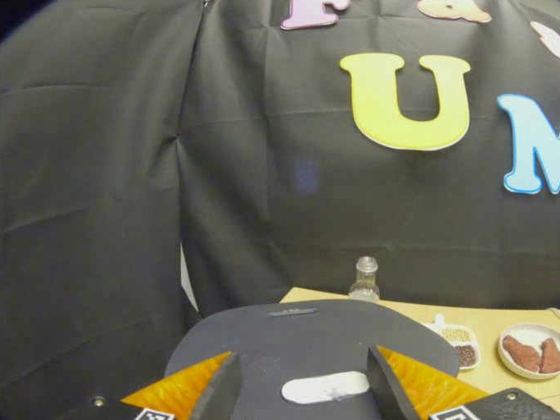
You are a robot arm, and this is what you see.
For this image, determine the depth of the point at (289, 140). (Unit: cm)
70.1 cm.
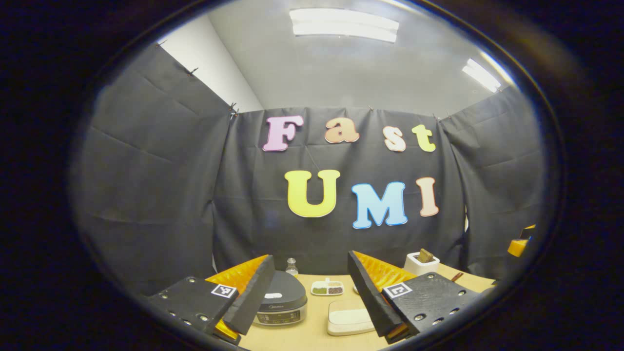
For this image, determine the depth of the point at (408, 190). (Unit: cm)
89.0 cm.
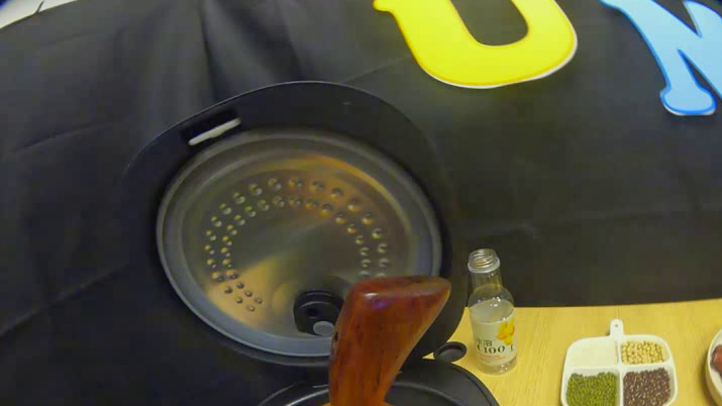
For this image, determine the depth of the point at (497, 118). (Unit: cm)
52.2 cm.
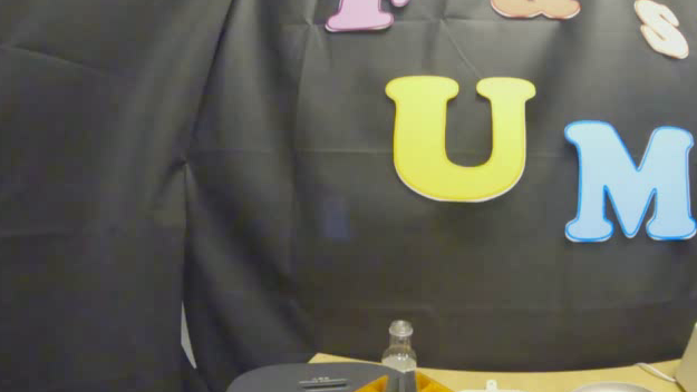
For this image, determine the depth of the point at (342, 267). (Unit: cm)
82.2 cm.
